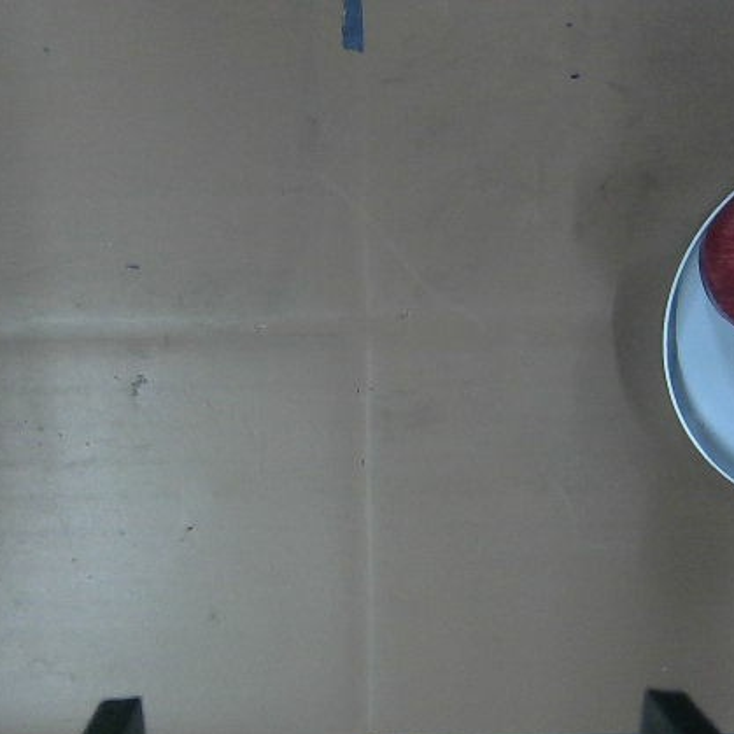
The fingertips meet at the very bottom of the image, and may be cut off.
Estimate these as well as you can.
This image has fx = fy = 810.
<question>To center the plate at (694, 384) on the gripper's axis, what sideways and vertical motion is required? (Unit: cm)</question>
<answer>16.9 centimetres right and 5.1 centimetres up</answer>
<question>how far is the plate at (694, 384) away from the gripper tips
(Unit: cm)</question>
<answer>~30.9 centimetres</answer>
